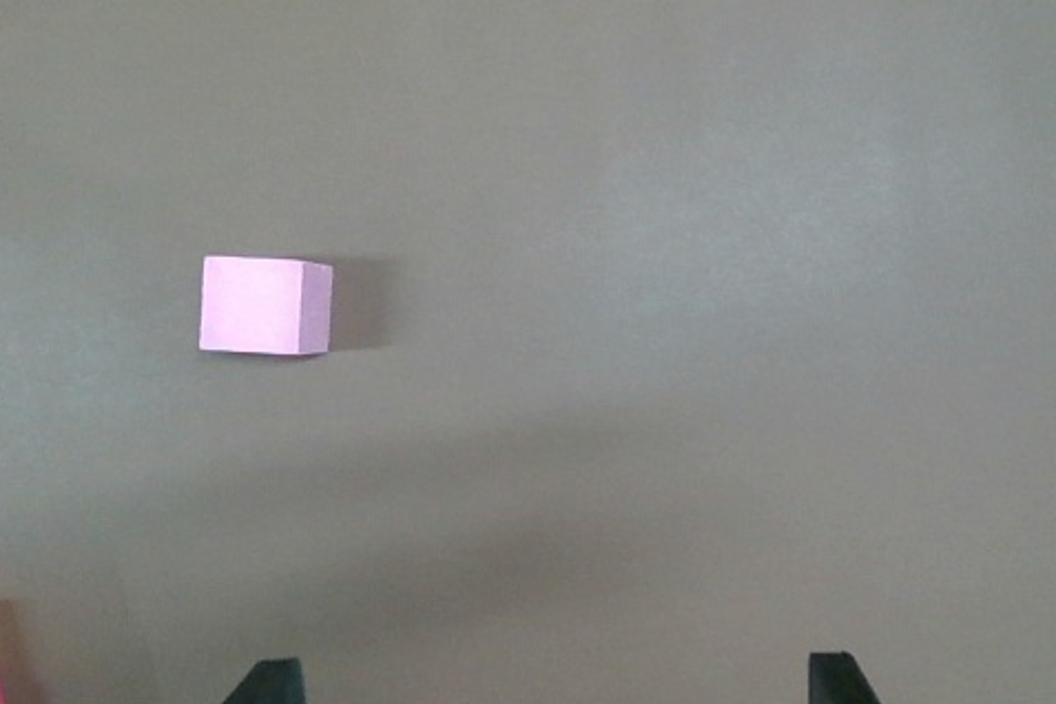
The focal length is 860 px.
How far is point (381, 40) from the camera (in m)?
0.583
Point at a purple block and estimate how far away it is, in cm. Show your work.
Location: (264, 306)
Opposite edges: (201, 303), (327, 309)
Size in pixels = √((327 − 201)² + (309 − 303)²) = 126 px
True size ≈ 7.6 cm
Distance = focal length × true size / size in pixels = 860 × 7.6 / 126 = 51.9 cm
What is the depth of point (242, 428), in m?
0.594
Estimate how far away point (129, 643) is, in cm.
60.1
